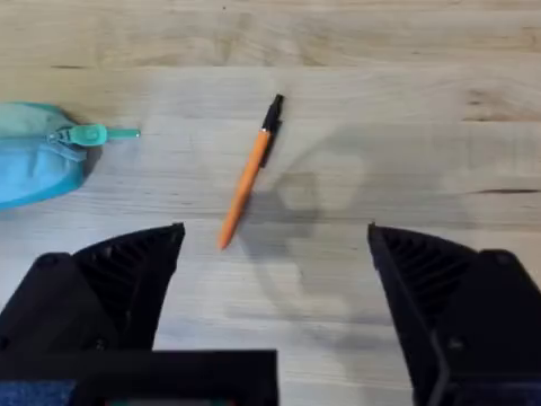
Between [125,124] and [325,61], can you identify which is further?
[125,124]

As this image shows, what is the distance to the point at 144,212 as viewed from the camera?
0.383 m

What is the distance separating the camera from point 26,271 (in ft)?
1.315

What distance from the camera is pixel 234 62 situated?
363 mm

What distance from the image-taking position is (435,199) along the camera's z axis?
1.155 feet

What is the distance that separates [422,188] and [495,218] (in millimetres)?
65

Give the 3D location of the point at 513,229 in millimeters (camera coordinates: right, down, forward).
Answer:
(205, 22, 347)

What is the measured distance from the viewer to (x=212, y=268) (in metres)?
0.380

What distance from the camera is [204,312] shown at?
0.384 metres

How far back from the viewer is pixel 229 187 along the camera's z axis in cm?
37.2

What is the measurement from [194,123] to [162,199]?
75 millimetres

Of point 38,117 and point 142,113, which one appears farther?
point 142,113

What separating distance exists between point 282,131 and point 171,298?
7.27 inches

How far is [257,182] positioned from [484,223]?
0.197 metres

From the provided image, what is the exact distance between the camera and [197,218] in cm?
37.7

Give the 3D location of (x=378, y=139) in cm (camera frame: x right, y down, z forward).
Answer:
(9.2, -5.5, 35.4)

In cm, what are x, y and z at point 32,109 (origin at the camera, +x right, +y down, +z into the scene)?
(-19.4, -7.6, 33.5)

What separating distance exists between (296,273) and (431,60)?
0.708ft

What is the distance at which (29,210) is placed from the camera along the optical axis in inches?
15.56

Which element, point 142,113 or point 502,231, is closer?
point 502,231

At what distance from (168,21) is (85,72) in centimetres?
9.1
